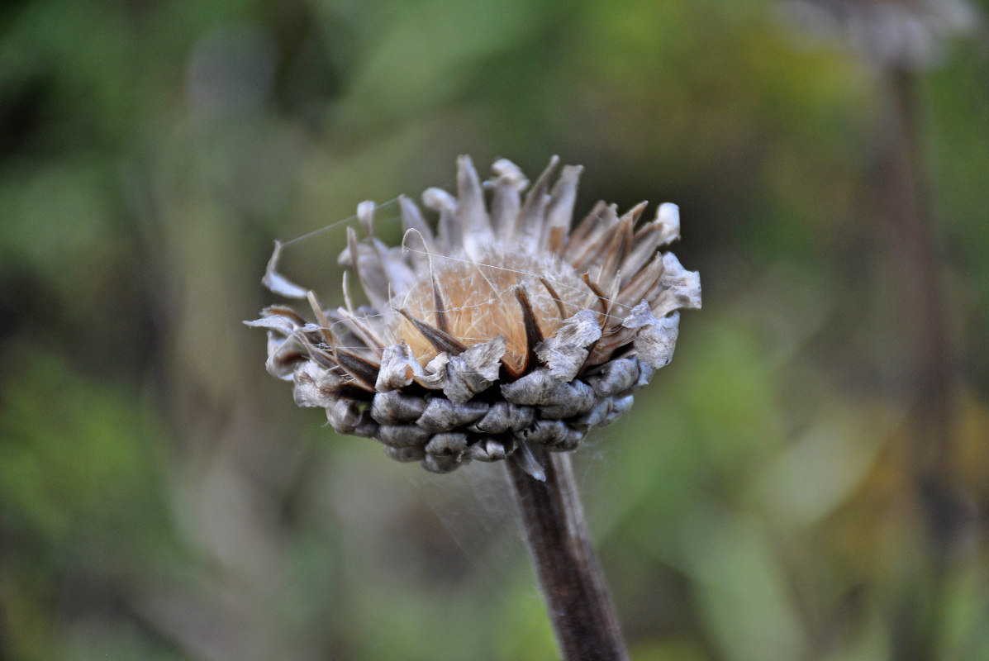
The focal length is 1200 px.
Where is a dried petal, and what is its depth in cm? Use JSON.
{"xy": [570, 345], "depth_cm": 7.1}
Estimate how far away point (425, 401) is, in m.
0.072
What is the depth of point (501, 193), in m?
0.090
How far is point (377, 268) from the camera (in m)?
0.088
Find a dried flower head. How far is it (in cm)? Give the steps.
Location: (488, 323)
Opposite edges: (275, 374), (691, 271)
Apparent size = sqrt((691 - 275)^2 + (374 - 271)^2) = 429 px
Real size: about 2.7 cm
Depth = focal length * real size / apparent size = 1200 * 2.7 / 429 = 7.6 cm
